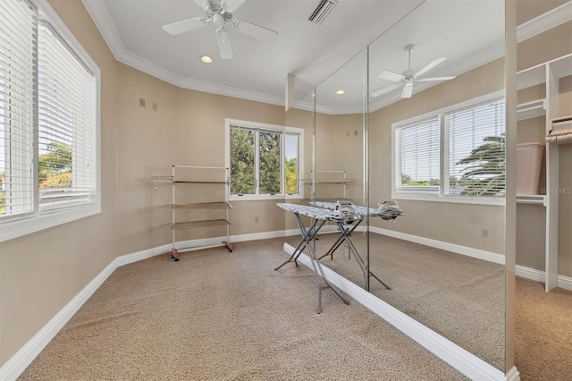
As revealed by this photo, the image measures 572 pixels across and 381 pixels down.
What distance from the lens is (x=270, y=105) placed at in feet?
14.4

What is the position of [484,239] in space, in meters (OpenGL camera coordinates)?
(1.44, -0.35, -1.55)

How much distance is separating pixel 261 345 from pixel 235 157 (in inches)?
128

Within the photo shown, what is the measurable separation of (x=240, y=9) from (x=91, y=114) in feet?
6.35

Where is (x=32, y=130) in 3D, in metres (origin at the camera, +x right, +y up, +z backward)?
(-1.72, 0.41, -1.45)

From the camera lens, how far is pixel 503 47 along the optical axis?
1.17 meters

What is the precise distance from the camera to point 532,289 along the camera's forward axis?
2.18 metres

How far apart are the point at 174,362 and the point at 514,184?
222 centimetres

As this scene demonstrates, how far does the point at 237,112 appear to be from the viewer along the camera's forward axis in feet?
13.4

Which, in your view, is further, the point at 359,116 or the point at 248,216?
the point at 248,216

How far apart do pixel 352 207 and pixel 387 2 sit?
202 centimetres

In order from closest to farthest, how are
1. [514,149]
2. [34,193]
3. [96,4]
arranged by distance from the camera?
[514,149] < [34,193] < [96,4]

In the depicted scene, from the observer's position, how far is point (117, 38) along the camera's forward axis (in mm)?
2598

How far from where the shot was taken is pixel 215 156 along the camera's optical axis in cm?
392

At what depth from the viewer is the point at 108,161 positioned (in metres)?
2.64

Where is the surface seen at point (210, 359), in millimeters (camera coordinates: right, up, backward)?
(-479, -1069, -1360)

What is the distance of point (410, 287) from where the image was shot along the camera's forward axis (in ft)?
6.61

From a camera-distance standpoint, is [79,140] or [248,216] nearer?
[79,140]

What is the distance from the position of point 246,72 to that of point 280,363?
12.0 ft

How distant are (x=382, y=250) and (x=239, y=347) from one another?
1.62 meters

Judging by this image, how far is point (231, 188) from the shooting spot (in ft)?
13.5

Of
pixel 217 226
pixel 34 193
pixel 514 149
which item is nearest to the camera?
pixel 514 149

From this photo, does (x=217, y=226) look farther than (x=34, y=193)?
Yes
